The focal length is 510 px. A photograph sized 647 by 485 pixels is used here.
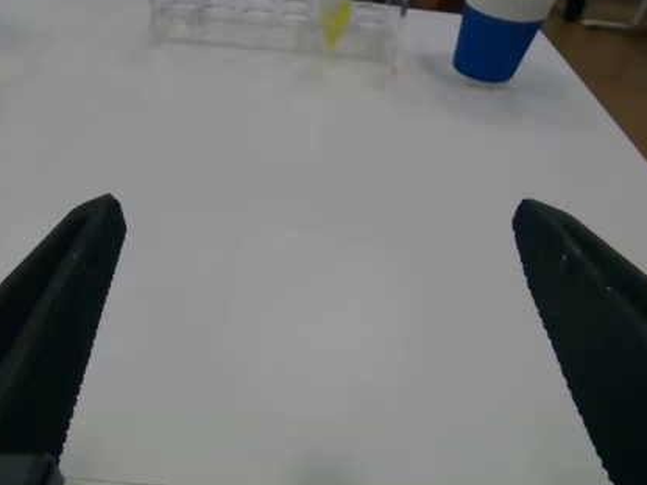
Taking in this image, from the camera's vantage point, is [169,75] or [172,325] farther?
[169,75]

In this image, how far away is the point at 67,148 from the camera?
1.142 feet

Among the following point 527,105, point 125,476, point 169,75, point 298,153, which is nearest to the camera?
point 125,476

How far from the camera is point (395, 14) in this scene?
1.646ft

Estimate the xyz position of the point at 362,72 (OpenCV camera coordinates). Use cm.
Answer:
(3.7, -16.4, 49.0)

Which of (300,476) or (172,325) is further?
(172,325)

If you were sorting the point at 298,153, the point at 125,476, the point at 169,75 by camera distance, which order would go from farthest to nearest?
the point at 169,75
the point at 298,153
the point at 125,476

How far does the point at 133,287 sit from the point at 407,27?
45.7 centimetres

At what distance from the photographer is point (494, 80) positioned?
19.45 inches

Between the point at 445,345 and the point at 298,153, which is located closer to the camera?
the point at 445,345

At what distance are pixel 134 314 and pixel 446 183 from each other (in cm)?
23.9

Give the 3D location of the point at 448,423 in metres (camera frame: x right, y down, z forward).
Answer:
(0.058, 0.085, 0.244)

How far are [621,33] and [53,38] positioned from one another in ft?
10.035

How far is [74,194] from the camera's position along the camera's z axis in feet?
1.038

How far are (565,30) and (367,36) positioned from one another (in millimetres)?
2636

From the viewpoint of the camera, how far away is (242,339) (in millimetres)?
259

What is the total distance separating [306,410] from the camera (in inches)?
9.31

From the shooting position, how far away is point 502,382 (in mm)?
264

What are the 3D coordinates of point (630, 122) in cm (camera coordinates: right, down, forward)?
(118.7, -46.7, 205.2)

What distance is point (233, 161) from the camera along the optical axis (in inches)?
14.34

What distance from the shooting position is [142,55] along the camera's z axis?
46.2cm

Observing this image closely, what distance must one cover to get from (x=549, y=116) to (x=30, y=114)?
1.450ft

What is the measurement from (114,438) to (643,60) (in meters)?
2.980
